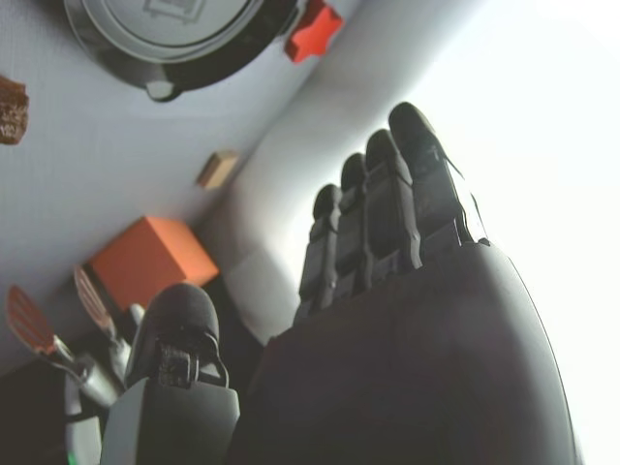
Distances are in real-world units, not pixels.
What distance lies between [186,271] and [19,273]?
17.4 centimetres

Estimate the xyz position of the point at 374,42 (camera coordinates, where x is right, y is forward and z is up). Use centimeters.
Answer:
(5.0, 37.3, 24.1)

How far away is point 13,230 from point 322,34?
35.1cm

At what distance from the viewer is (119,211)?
15.06 inches

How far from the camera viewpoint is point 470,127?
388mm

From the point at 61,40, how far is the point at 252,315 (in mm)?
513

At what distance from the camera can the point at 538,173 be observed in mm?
379

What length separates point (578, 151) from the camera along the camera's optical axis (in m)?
0.356

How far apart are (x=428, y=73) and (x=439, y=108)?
4.3 centimetres

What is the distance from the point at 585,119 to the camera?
1.127 feet

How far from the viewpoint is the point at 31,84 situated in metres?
0.193

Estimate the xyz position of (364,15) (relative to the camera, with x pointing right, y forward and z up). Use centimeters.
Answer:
(3.8, 36.1, 26.3)

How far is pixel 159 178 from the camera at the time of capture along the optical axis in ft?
1.245

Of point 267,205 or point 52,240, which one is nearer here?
point 52,240

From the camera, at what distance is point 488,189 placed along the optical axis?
40.6 centimetres

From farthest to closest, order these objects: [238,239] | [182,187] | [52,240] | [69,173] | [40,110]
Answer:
[238,239], [182,187], [52,240], [69,173], [40,110]

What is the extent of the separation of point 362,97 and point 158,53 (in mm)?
248

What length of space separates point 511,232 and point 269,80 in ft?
1.153

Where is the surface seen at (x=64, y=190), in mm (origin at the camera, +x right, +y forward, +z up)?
(-247, 291, 53)

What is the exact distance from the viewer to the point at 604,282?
0.394 meters

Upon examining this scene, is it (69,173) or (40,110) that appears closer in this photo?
(40,110)

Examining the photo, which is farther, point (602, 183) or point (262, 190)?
point (262, 190)

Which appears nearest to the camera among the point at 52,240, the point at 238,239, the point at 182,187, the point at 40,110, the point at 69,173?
the point at 40,110
